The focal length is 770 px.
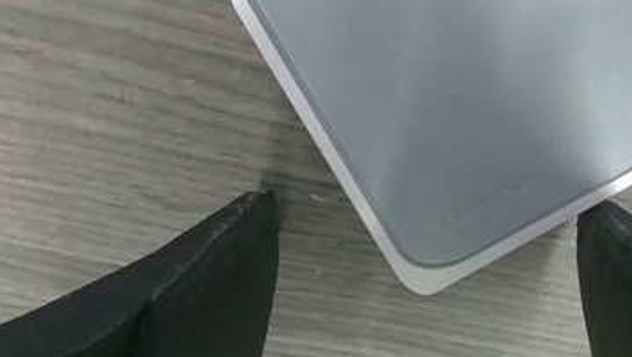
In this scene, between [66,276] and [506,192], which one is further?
[66,276]

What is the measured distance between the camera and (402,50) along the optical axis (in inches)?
4.84

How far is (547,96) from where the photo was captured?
12.4 cm

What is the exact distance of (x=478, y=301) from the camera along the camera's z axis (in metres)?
0.160

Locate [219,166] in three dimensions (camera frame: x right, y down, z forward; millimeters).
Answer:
(-18, -3, 153)

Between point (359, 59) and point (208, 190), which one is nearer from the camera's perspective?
point (359, 59)

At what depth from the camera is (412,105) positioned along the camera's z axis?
0.125 meters

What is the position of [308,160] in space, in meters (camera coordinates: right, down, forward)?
(-0.001, -0.004, 0.152)

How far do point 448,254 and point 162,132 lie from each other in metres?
0.059

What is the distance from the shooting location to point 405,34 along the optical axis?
0.122 meters

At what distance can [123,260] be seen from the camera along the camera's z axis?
160mm

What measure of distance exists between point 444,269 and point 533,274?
33 mm

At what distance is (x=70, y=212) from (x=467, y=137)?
0.079 metres

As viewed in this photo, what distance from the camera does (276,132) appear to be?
0.151 meters

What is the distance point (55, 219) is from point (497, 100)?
0.089m

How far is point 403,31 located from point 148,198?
0.063 m

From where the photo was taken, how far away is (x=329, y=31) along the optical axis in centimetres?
12.2

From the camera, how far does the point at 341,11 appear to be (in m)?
0.121

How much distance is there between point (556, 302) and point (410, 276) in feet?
0.142

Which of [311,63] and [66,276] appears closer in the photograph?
[311,63]

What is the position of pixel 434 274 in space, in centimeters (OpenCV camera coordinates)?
(2.1, 1.7, 13.5)
